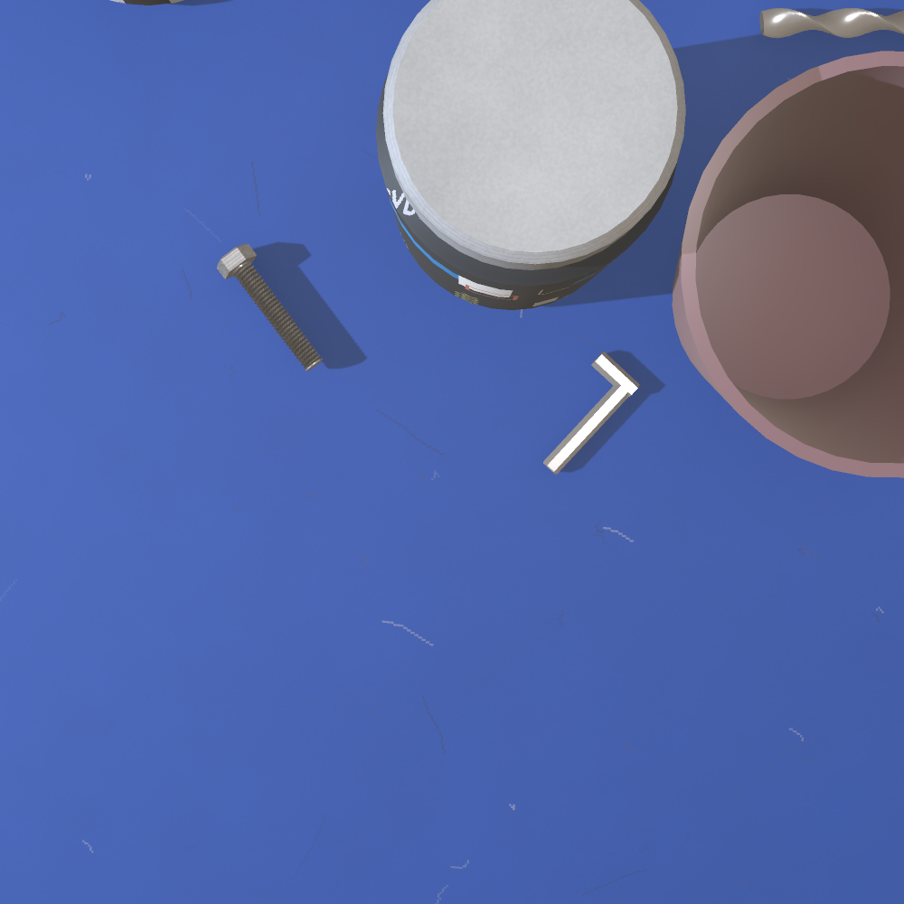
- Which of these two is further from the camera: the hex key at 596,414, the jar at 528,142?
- the hex key
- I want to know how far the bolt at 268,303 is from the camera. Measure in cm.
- 31.4 cm
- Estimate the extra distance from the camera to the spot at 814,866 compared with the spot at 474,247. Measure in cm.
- 10.1 cm
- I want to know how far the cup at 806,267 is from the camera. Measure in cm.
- 31.7 cm
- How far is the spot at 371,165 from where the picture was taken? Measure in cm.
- 31.9 cm
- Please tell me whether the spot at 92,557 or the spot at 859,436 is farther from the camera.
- the spot at 92,557
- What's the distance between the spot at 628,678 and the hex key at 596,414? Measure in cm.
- 7.4 cm
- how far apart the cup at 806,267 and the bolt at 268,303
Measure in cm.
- 14.5 cm
